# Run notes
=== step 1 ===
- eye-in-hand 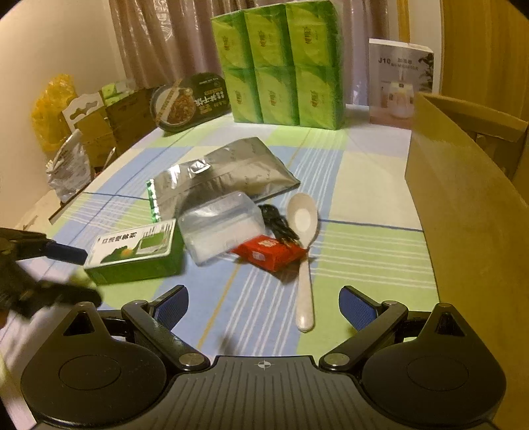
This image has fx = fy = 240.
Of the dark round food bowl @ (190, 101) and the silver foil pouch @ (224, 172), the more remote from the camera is the dark round food bowl.
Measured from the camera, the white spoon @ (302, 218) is 10.3 inches away.
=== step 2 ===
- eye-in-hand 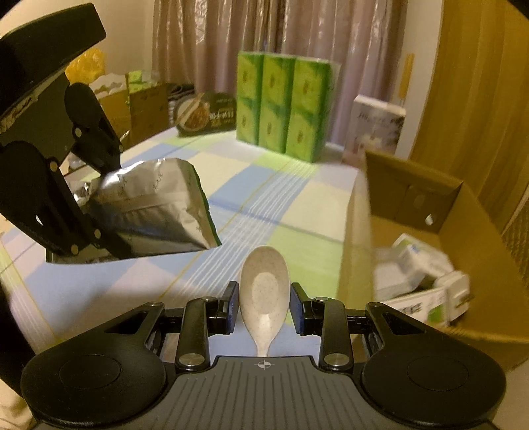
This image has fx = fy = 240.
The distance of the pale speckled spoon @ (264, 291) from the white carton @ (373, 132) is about 21.4 inches.
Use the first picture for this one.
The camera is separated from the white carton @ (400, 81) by 14.1 inches.
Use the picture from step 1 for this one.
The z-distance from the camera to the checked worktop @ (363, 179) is 12.3 inches.
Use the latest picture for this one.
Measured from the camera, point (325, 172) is 22.3 inches away.
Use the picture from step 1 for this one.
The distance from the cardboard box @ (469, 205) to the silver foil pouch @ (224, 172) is 9.7 inches.
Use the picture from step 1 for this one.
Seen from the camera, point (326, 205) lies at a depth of 11.1 inches.
